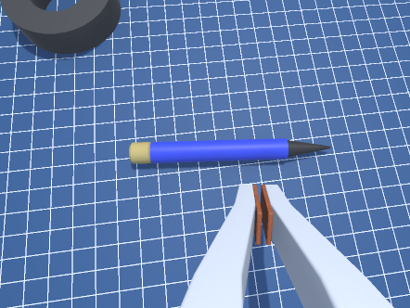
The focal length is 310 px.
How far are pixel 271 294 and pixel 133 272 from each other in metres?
0.071

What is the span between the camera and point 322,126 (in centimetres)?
17.7

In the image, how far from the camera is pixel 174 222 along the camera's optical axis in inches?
6.51

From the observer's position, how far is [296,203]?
0.165 metres

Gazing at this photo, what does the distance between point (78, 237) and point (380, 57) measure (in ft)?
0.686

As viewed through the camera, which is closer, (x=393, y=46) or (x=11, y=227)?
(x=11, y=227)

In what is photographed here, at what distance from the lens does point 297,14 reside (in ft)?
0.655

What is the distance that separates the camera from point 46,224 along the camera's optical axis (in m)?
0.168

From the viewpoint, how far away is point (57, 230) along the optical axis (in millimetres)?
167

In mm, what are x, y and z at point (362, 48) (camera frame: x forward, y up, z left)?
(191, 69, -103)

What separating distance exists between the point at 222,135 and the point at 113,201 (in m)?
0.069

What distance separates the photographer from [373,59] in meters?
0.189

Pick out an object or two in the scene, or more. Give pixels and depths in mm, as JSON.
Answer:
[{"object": "marker", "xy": [219, 150], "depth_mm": 163}]

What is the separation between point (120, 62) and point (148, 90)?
2.6 cm

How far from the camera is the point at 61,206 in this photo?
0.170 m

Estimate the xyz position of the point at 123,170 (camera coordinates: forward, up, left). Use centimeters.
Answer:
(17.4, -0.9, 4.4)
